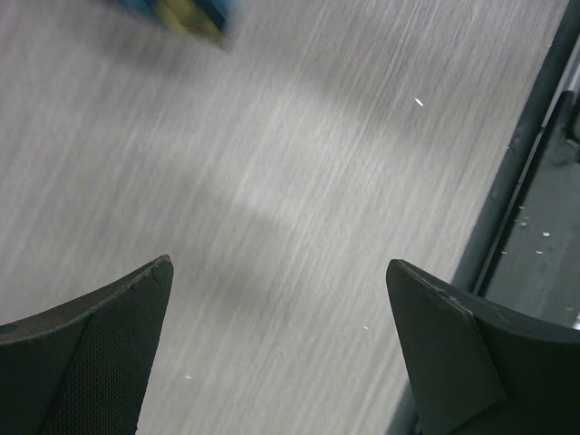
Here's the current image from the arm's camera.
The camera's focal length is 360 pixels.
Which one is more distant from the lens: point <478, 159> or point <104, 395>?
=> point <478, 159>
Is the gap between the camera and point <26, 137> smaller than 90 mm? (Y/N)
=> N
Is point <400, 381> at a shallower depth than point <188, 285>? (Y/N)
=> N
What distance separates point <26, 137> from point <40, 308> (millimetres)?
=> 115
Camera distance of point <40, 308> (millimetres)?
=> 237
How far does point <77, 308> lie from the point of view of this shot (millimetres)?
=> 90
